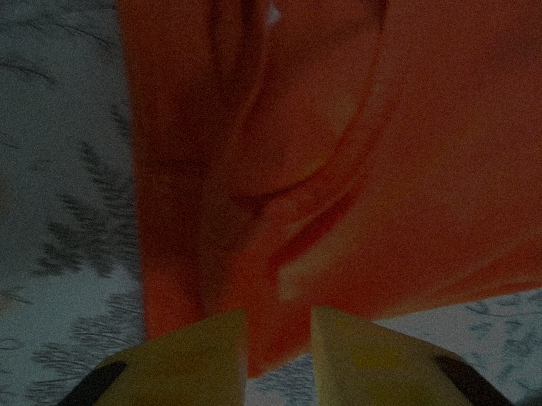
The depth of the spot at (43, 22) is 11.4 cm.
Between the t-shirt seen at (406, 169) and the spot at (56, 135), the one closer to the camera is the spot at (56, 135).
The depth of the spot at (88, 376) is 6.1 cm.
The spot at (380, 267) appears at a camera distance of 15.8 cm.
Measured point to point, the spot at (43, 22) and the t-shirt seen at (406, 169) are 15.3 cm apart.
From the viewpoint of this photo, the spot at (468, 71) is 14.7 cm away.
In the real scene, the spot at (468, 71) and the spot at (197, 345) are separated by 15.8 cm, point to point.
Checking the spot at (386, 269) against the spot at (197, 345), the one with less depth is the spot at (197, 345).
